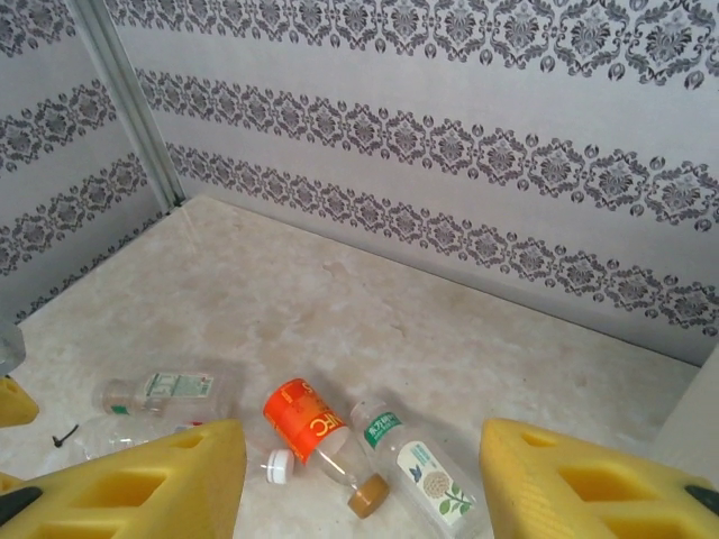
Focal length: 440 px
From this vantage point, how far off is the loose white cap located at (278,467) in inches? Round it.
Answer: 17 in
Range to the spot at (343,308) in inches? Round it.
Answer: 25 in
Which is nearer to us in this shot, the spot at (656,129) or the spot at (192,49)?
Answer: the spot at (656,129)
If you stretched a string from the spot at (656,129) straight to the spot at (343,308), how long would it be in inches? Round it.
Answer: 16 in
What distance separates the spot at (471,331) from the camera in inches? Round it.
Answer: 23 in
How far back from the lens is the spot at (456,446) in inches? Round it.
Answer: 19 in
